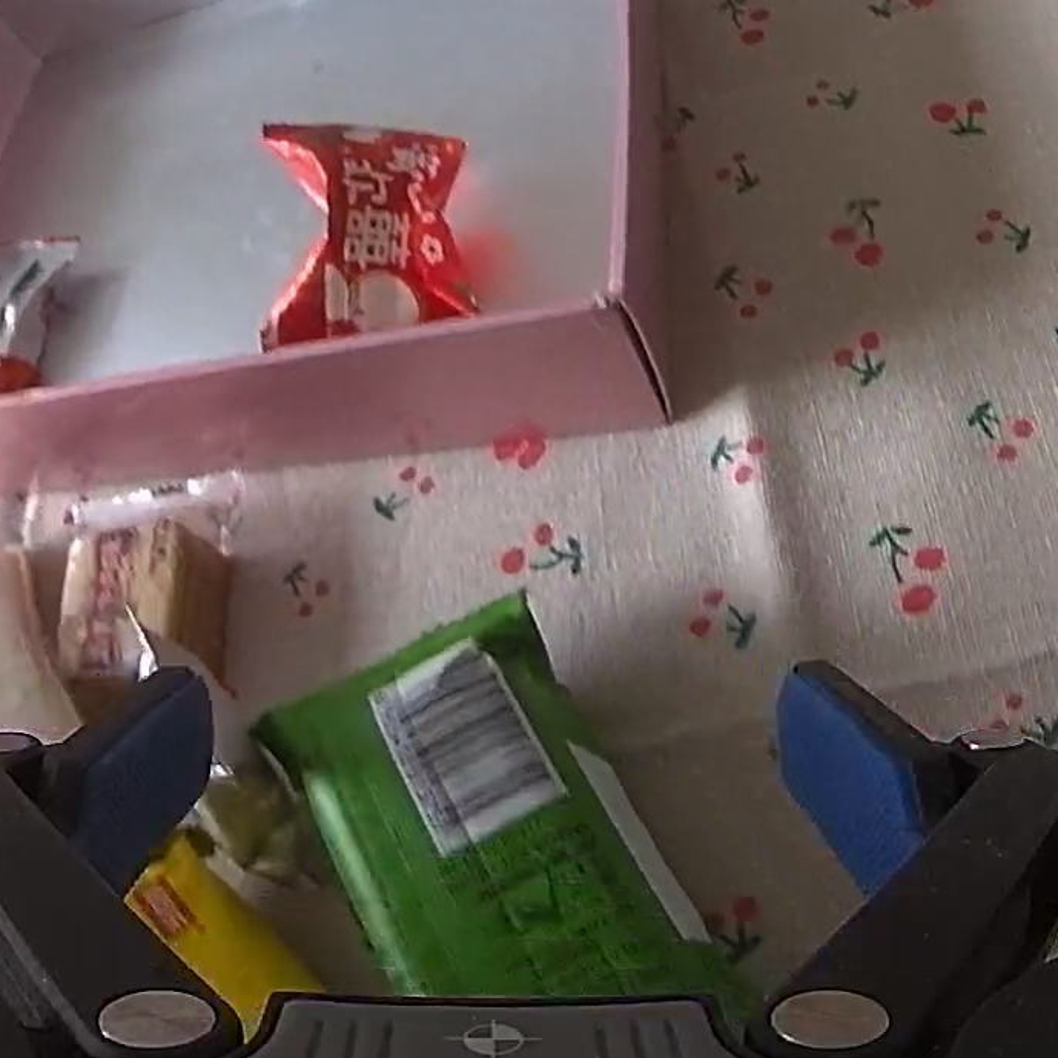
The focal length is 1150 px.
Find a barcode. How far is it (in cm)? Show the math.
Pixel: (472, 759)
Edges: (402, 781), (523, 714)
Size in the image = sqrt((523 - 402)**2 + (781 - 714)**2) = 138 px
Real size ~ 2.2 cm
Depth = focal length * real size / size in the image = 1150 * 2.2 / 138 = 18.3 cm
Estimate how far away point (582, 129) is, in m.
0.290
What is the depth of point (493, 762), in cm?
17.1
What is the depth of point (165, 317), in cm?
31.3
